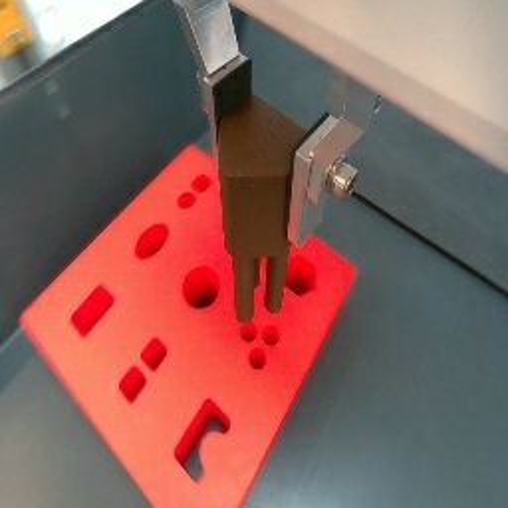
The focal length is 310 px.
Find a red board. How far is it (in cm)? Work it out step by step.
Pixel: (141, 328)
Endpoints: (98, 238), (285, 416)
Apparent size = √((285 - 98)² + (416 - 238)²) = 258 px
Actual size ≈ 22.5 cm
Distance from the camera = focal length × actual size / apparent size = 310 × 22.5 / 258 = 27.0 cm
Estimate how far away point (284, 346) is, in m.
0.272
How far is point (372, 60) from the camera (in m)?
0.069
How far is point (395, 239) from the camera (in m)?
0.389
